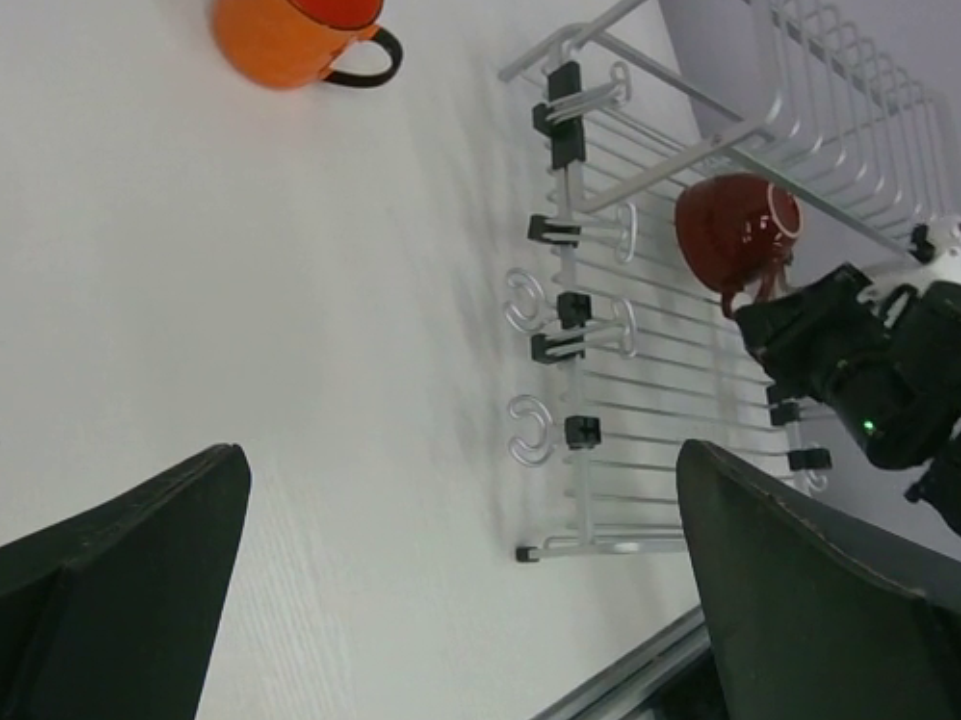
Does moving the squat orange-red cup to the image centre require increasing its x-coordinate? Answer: yes
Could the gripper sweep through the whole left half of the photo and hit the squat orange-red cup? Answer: yes
